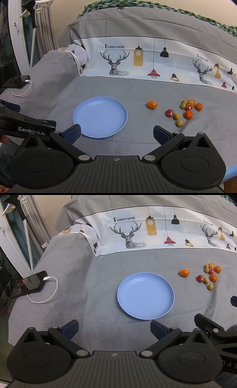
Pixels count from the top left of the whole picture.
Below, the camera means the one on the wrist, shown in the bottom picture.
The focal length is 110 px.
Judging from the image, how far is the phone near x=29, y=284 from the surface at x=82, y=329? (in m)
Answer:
0.226 metres.
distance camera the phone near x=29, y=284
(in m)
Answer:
0.264 metres.
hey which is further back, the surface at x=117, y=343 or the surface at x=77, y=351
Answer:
The surface at x=117, y=343.
